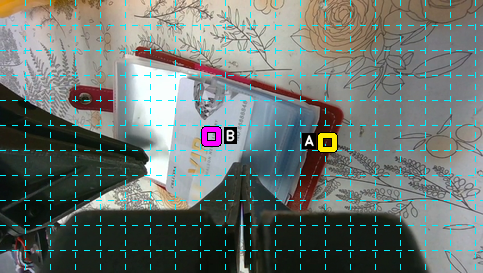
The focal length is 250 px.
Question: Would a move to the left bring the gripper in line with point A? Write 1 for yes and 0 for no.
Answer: 0

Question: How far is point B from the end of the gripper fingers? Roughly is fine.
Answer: Around 30 millimeters to point B.

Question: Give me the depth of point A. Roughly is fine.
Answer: The camera is 135 millimeters from point A.

